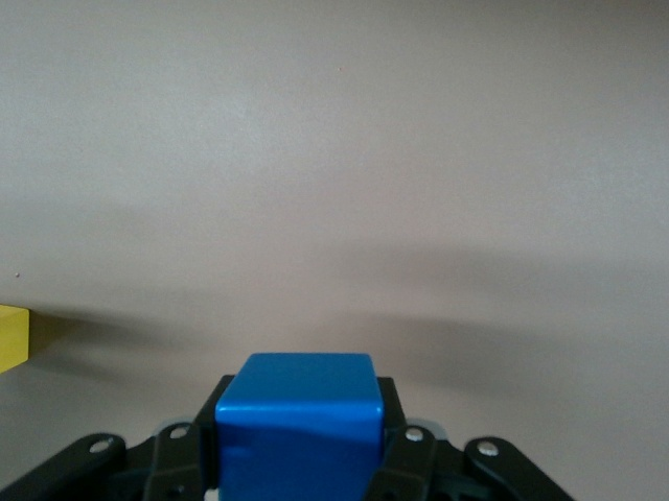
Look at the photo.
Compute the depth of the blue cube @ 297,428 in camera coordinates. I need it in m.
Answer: 0.120 m.
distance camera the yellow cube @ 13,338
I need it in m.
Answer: 0.344 m.
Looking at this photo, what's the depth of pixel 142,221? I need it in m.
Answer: 0.338 m.
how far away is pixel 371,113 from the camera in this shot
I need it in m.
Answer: 0.312 m.
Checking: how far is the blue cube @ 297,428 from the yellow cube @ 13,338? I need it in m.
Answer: 0.349 m.
